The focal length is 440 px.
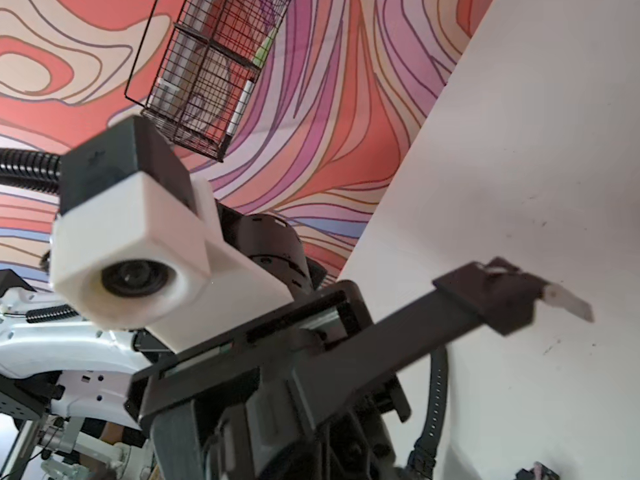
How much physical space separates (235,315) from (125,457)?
4.339 ft

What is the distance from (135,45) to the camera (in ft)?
2.025

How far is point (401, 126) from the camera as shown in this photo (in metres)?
0.758

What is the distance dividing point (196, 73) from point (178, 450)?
0.585 meters

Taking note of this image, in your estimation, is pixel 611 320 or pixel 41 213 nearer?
pixel 611 320

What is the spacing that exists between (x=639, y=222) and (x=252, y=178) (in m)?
0.516

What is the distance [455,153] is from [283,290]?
1.598 ft

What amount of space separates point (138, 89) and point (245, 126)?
17.4 cm

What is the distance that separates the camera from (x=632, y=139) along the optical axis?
0.396 metres

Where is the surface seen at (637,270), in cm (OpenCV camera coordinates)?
(22.1, 2.0, 35.0)

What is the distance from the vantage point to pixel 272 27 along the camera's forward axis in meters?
0.638

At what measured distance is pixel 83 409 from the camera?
0.403 m

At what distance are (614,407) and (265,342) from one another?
280mm

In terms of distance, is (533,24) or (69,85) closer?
(533,24)

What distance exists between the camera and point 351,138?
747 mm

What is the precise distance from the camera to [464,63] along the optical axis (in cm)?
66.9

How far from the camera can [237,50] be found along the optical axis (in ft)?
2.097

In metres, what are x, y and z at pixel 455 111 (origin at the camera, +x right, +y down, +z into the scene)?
(0.180, -0.166, 0.641)

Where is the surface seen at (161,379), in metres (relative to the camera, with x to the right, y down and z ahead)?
(-0.064, 0.052, 0.165)

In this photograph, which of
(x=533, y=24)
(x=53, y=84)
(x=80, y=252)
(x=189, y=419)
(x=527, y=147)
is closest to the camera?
(x=80, y=252)

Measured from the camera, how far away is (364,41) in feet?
2.299

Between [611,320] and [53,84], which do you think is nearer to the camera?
[611,320]

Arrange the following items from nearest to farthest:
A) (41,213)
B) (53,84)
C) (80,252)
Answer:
(80,252), (53,84), (41,213)
